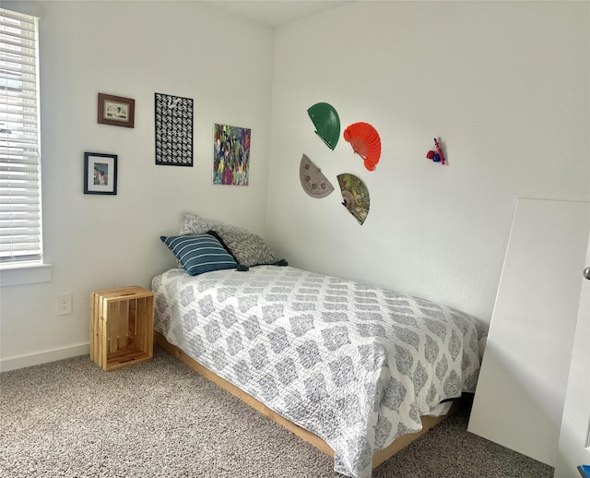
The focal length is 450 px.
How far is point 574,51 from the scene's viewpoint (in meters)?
2.11

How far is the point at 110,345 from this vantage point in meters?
2.88

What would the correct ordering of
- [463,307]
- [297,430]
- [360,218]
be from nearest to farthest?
[297,430] → [463,307] → [360,218]

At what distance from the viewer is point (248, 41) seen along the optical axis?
3.46 m

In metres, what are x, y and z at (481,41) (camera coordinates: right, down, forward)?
(1.01, -1.06, 2.41)

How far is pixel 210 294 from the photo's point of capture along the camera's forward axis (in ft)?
8.60

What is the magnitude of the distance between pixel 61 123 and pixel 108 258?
0.88 metres

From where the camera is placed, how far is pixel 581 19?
2.08m

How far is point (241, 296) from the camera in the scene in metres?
2.50

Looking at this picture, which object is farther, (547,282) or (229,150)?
(229,150)

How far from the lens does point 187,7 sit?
309 cm

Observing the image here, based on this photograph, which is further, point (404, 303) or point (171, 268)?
point (171, 268)

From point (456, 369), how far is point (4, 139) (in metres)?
2.72

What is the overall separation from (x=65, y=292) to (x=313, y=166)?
6.18 feet

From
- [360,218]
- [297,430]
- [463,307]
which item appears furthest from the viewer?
[360,218]

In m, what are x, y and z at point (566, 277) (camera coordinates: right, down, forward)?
(1.29, 0.18, 2.12)

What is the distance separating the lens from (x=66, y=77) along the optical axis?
2641mm

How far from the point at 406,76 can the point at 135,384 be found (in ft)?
8.01

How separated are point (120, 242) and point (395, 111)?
1.99 metres

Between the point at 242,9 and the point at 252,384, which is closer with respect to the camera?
the point at 252,384

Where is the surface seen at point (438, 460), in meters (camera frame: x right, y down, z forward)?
(0.65, 1.00, 2.02)

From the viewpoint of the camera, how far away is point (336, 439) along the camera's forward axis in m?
1.91

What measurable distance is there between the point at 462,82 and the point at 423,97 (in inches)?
9.6
